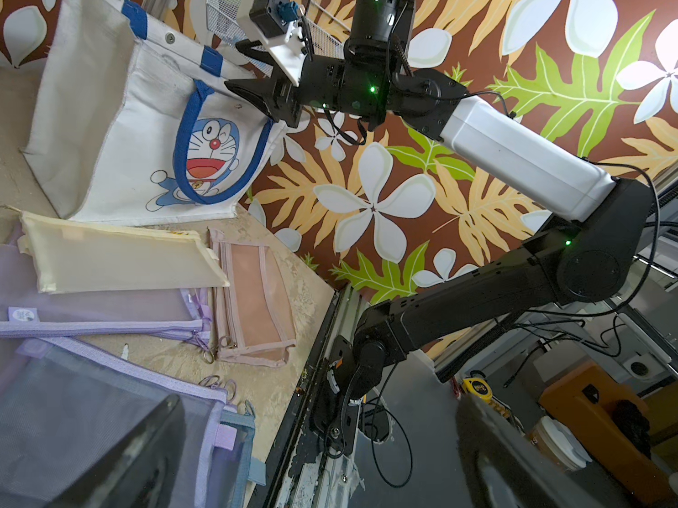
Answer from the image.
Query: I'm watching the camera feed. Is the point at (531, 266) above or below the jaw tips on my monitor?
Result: above
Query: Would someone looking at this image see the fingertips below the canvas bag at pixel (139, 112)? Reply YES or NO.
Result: YES
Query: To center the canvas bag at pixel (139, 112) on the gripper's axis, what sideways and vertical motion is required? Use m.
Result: 0.214 left, 0.050 up
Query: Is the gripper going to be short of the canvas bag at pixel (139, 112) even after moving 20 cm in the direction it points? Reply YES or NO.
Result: YES
